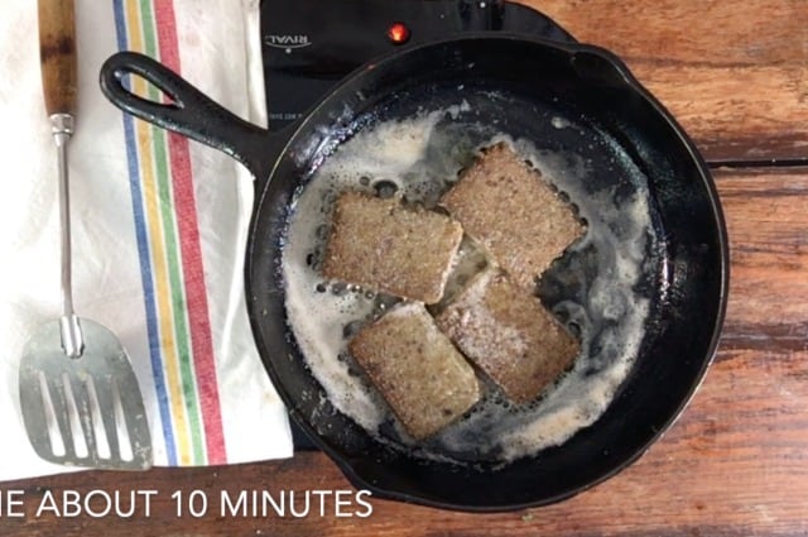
<question>Determine the physical width of the browned fried slice at (513, 214).</question>
<answer>5 centimetres</answer>
<question>Need to know how long the skillet handle at (188, 111) is before moving on.</question>
<answer>10 centimetres</answer>
<question>Do you know how wide the black skillet at (520, 115) is?</question>
<answer>28 centimetres</answer>
<question>Measure the black skillet at (520, 115) to the browned fried slice at (513, 214), straight line.</question>
<answer>6 centimetres</answer>
<question>width of the slotted spatula head at (83, 401)?</question>
<answer>7 centimetres</answer>
